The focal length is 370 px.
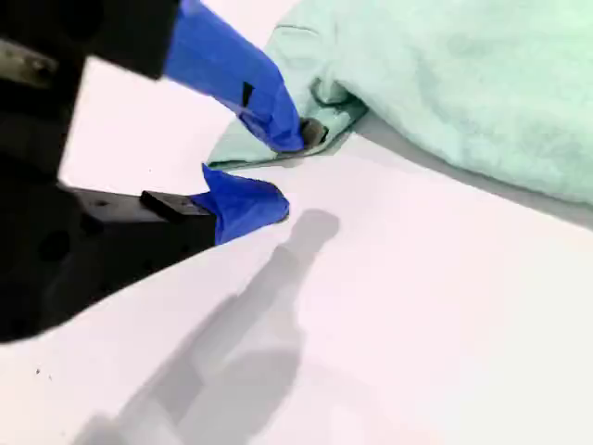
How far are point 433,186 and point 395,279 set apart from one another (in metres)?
0.032

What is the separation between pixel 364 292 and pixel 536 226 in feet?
0.151

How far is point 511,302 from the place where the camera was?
0.270 ft

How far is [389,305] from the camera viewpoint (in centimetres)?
9.8

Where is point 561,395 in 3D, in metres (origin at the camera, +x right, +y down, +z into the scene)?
(0.051, 0.033, 0.070)

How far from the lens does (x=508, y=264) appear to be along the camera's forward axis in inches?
3.44

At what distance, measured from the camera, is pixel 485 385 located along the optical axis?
0.256 ft

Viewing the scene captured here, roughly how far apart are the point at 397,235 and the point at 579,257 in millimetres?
44

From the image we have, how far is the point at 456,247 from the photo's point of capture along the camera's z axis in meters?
0.097

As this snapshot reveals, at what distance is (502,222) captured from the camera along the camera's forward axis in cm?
9.4

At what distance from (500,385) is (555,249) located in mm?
34

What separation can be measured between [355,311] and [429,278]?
0.86 inches

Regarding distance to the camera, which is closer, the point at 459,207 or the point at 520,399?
the point at 520,399

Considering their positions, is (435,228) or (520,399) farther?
(435,228)

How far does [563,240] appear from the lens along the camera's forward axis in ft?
0.276

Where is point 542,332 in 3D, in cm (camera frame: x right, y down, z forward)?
(5.1, 2.2, 7.6)

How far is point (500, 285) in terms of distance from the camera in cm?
8.6

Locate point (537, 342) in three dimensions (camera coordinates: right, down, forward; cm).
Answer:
(5.0, 2.4, 7.6)

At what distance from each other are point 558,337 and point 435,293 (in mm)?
27

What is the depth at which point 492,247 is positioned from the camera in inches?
3.61
